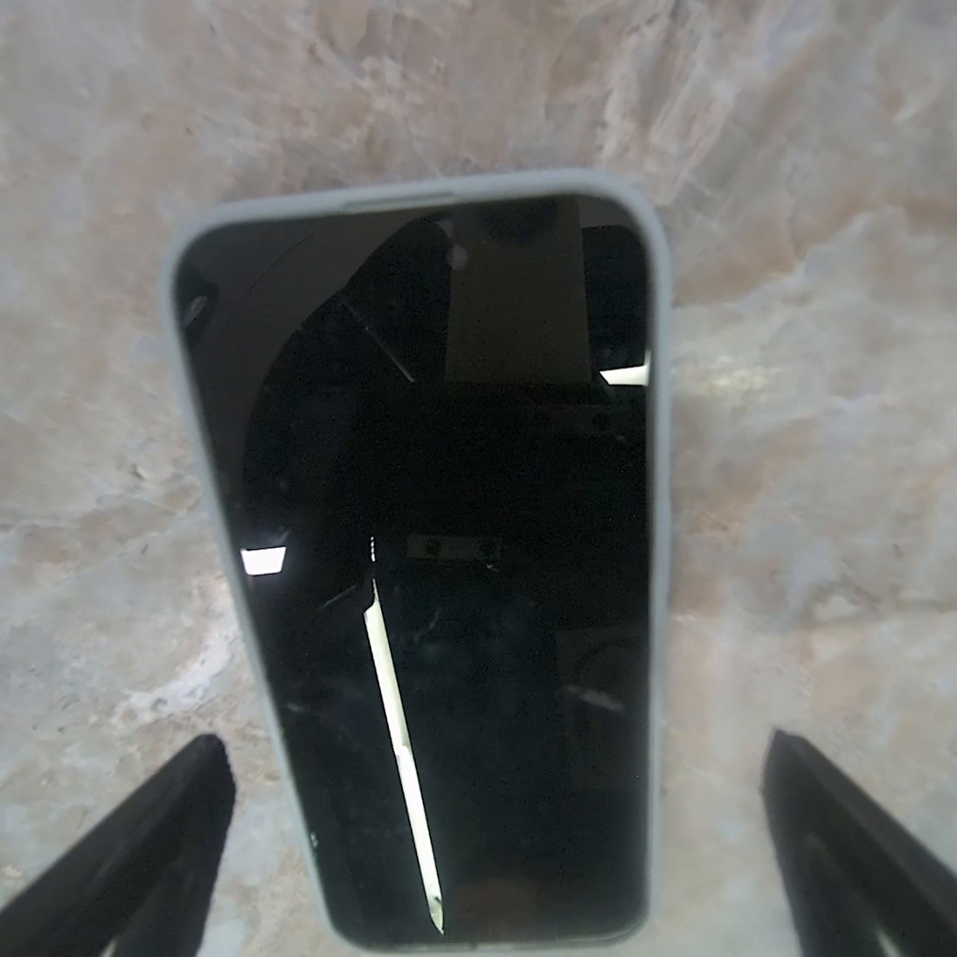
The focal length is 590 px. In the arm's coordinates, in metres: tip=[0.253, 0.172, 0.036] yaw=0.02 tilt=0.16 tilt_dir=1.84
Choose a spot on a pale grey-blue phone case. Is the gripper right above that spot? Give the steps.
Pale grey-blue phone case: pixel (421, 190)
Where the gripper would land: (497, 667)
Offset right in the picture ≈ -0.011 m
Offset up in the picture ≈ 0.083 m
Picture right, in the arm's axes = (cos(yaw), sin(yaw)) = (cos(0.02), sin(0.02)) = (1.000, 0.020)
Picture up, in the arm's axes = (-sin(yaw), cos(yaw)) = (-0.020, 1.000)
Move = offset right · picture right + offset up · picture up = -0.011 · (1.000, 0.020) + 0.083 · (-0.020, 1.000) = (-0.013, 0.083) m
New position = tip + move = (0.253, 0.172) + (-0.013, 0.083) = (0.240, 0.255) m
Distance to move = √((-0.013)² + 0.083²) = 0.084 m
Lined up (within 0.02 m)? 0.084 ≥ 0.02, so no
